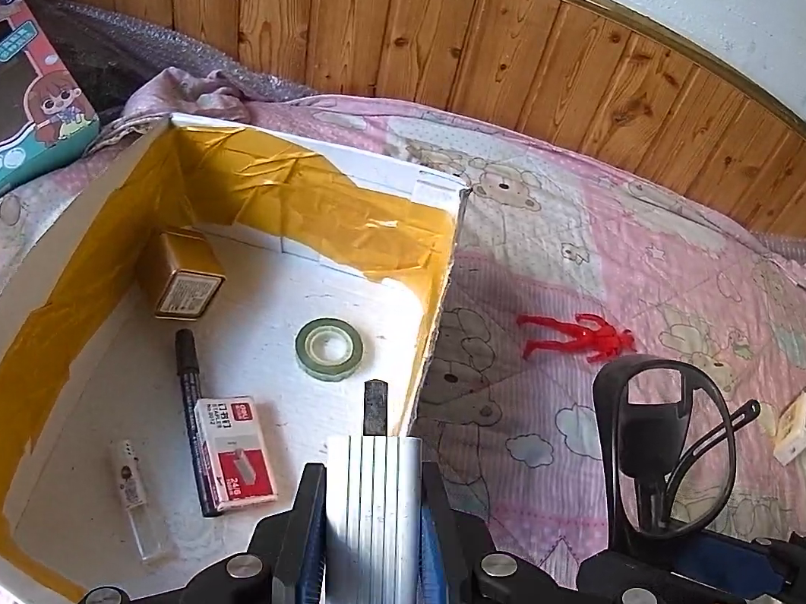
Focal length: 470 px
- Measure the width of the tape roll from the image. Answer in a sentence.
- To fit around the tape roll, the fingers should spread 4.9 centimeters.
- What is the distance between the camera and the marker at 186,349? Answer in a sentence.
- The range from the camera to the marker at 186,349 is 31.4 centimeters.
